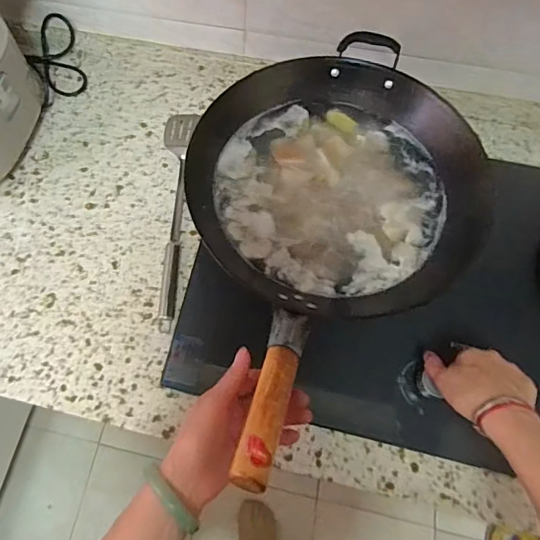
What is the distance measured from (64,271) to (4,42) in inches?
13.06

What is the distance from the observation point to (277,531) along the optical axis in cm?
128.0

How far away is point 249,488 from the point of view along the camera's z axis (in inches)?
15.40

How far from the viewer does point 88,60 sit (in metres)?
0.78

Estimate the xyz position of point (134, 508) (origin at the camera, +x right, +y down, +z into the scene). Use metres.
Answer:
(-0.114, 0.192, 0.399)

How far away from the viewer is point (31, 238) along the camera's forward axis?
2.183 feet

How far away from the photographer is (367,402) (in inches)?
28.66

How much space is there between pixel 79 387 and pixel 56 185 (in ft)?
1.02

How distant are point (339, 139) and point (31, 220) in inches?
18.33

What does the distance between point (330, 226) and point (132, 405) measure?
333mm

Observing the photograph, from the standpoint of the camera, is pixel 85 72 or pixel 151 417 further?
pixel 85 72

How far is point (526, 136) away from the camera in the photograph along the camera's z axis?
2.607ft

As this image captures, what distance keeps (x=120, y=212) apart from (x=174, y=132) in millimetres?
161

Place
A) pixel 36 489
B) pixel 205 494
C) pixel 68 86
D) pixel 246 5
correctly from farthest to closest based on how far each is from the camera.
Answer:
pixel 36 489
pixel 68 86
pixel 246 5
pixel 205 494

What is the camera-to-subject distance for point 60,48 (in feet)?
2.55

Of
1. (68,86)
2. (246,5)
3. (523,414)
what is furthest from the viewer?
(68,86)

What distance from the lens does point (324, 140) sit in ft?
2.07

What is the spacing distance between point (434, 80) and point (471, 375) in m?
0.46

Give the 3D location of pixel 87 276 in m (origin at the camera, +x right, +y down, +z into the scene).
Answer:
(-0.263, 0.006, 0.651)

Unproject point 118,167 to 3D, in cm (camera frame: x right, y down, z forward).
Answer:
(-24.4, -16.5, 71.6)

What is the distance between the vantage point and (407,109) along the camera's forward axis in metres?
0.63

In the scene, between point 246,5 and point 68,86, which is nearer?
point 246,5

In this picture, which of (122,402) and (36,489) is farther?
(36,489)
